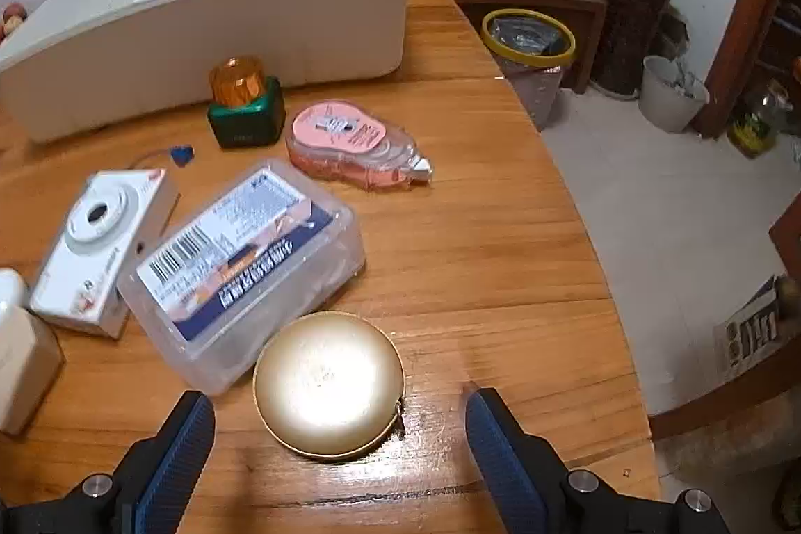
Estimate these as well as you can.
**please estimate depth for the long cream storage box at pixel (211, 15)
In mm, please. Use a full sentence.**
The distance from the camera to the long cream storage box at pixel (211, 15) is 187mm.

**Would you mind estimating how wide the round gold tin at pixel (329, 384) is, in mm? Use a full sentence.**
The physical width of the round gold tin at pixel (329, 384) comes out to 48mm.

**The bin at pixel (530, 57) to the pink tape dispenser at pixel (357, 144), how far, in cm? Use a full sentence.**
The straight-line distance between the bin at pixel (530, 57) and the pink tape dispenser at pixel (357, 144) is 88cm.

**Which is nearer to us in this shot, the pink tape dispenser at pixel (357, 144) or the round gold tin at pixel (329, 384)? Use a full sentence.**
The nearer to the camera, of the pink tape dispenser at pixel (357, 144) and the round gold tin at pixel (329, 384), is the round gold tin.

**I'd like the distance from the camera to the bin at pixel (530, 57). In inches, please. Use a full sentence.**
Seen from the camera, the bin at pixel (530, 57) lies at a depth of 32in.

